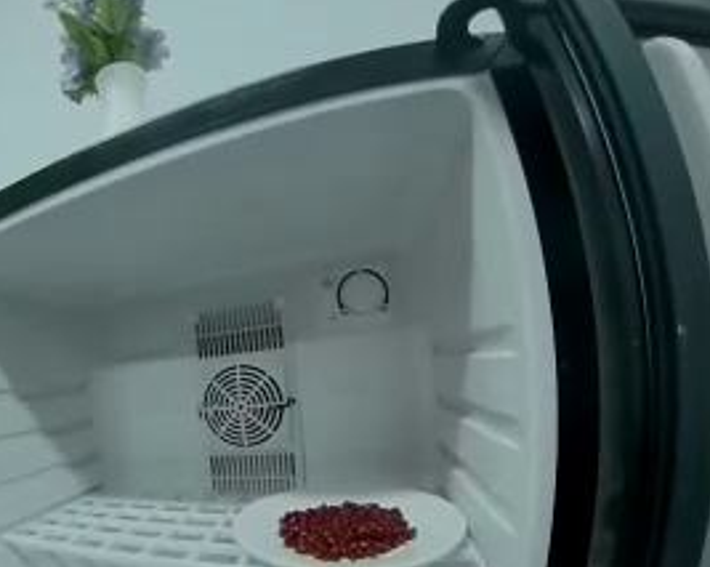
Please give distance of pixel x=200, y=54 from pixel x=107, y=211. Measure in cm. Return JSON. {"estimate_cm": 62}
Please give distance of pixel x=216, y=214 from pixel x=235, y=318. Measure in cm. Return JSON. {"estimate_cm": 15}
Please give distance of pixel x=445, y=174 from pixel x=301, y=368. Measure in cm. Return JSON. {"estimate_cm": 21}
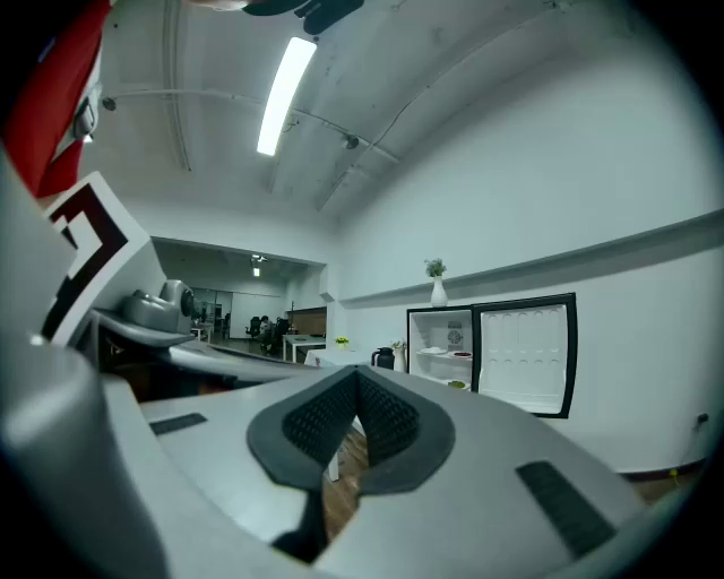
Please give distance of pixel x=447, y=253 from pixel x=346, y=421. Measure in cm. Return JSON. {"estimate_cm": 142}
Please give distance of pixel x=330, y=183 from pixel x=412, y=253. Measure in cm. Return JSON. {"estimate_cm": 192}
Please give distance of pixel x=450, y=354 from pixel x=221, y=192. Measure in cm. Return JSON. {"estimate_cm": 350}
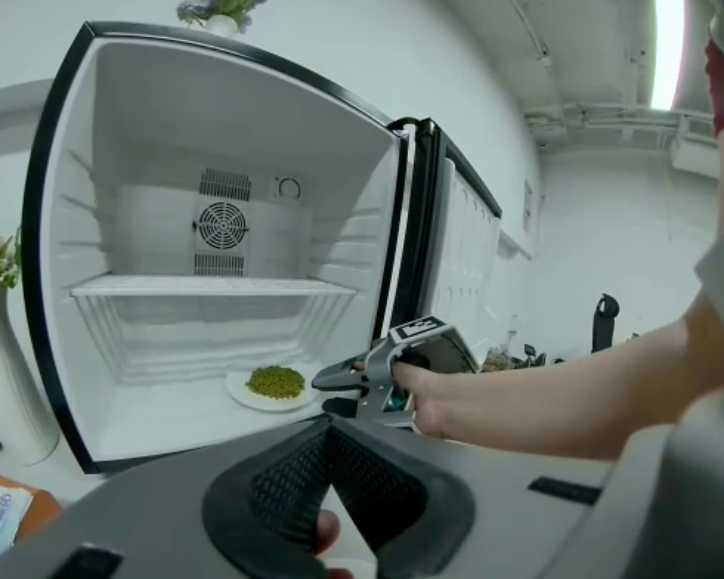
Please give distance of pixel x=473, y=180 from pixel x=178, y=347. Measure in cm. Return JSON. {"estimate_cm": 63}
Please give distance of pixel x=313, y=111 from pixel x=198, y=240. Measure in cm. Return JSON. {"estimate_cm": 27}
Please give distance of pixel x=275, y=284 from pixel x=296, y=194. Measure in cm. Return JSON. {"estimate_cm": 23}
